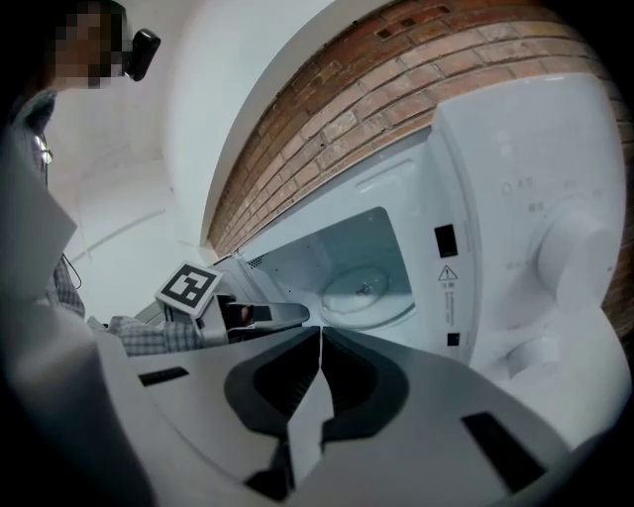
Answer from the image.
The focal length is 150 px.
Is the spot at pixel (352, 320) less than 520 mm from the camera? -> Yes
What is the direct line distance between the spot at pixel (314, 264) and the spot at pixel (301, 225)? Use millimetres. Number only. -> 311
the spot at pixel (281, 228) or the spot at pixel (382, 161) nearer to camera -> spot at pixel (382, 161)
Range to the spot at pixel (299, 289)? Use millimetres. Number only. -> 395
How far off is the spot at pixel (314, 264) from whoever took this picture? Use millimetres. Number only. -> 449
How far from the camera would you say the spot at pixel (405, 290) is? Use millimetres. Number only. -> 260
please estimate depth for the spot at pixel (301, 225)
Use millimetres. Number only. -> 145
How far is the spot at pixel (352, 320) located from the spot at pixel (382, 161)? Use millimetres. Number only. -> 275
